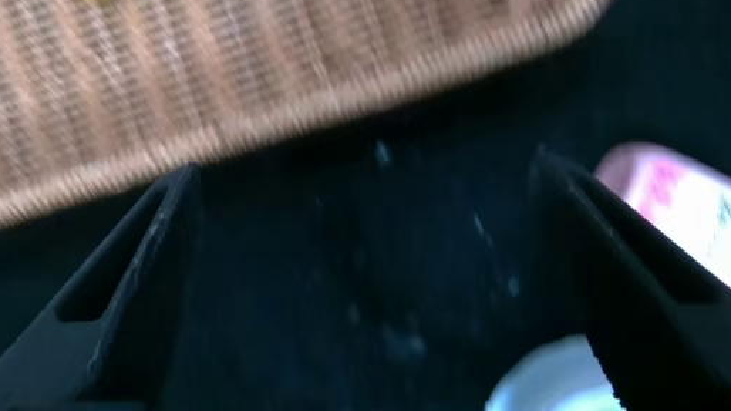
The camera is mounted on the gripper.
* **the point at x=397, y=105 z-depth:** 21.8 centimeters
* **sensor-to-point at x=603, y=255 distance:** 9.5 centimeters
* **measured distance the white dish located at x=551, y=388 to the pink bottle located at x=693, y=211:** 10.3 centimeters
